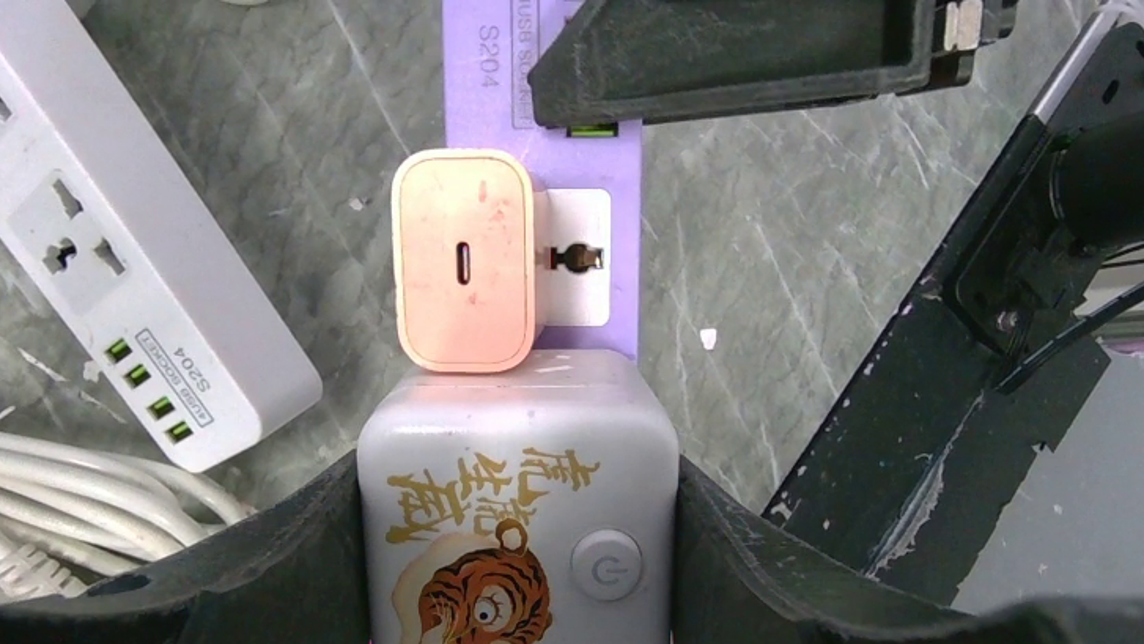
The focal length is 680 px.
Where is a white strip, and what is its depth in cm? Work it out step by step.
Pixel: (82, 236)
Opposite edges: (21, 265), (168, 153)
Span in the image = sqrt((168 - 21)^2 + (265 - 153)^2) = 185 px
Physical span ≈ 5.7 cm
Depth = focal length * physical span / span in the image = 680 * 5.7 / 185 = 21.0 cm
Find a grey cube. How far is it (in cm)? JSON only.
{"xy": [516, 544], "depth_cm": 11.7}
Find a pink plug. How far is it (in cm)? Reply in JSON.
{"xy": [464, 260], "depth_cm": 13.2}
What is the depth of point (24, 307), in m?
0.234
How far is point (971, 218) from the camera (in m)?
0.348
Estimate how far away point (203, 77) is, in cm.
24.9
